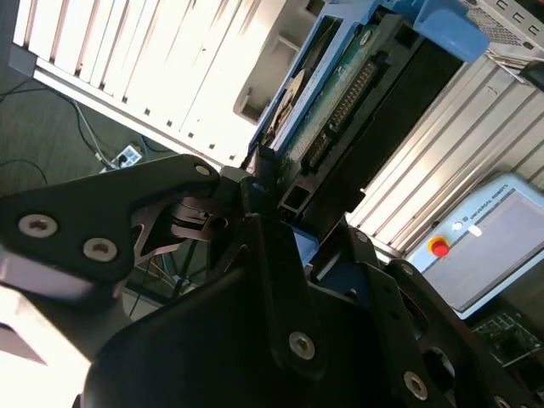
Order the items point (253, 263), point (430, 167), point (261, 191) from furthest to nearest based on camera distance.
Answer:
point (430, 167) → point (261, 191) → point (253, 263)

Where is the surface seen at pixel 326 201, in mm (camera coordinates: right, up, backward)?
(20, 0, -123)

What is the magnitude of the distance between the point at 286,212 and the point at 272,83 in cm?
43.9

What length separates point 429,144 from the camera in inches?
22.58

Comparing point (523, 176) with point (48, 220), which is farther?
point (523, 176)

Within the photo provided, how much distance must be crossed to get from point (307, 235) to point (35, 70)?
0.602 meters

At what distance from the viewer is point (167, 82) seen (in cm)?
53.7

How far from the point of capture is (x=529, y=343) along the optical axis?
1.899 metres

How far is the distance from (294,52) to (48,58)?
383 millimetres

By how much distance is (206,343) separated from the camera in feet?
0.220

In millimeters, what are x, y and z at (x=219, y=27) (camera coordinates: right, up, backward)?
(-75, 257, -494)

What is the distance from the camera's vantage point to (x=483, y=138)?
564mm

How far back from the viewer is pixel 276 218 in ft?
0.361

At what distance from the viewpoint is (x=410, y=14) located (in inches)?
3.96

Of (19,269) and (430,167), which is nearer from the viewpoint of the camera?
(19,269)

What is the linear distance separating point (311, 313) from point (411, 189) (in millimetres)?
597

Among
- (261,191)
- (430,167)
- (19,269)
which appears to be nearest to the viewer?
(19,269)

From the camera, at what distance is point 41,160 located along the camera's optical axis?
5.030ft

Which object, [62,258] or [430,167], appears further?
[430,167]

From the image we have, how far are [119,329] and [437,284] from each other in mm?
725

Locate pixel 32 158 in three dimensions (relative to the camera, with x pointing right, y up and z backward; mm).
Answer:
(-1094, 198, -1530)

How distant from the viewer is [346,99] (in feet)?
0.360
